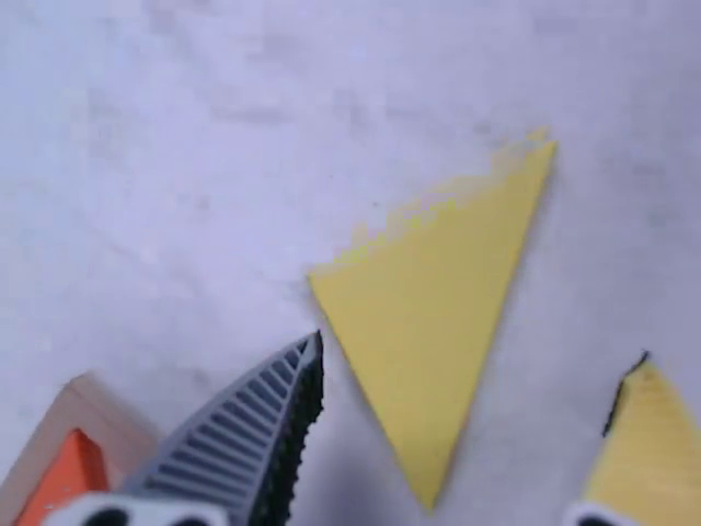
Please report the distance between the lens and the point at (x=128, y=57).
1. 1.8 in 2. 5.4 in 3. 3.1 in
2.
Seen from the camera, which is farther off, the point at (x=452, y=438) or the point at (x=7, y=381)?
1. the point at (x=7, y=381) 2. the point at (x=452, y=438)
1.
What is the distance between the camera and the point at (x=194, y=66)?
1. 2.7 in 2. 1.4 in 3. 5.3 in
3.
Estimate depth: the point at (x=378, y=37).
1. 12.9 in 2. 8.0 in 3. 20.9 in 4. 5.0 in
4.
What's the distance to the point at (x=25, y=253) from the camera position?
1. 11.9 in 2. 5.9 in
2.
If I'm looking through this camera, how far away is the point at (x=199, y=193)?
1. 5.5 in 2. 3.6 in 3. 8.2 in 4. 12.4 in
1.
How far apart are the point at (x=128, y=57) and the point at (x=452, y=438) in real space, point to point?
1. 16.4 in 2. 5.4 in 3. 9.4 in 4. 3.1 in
2.
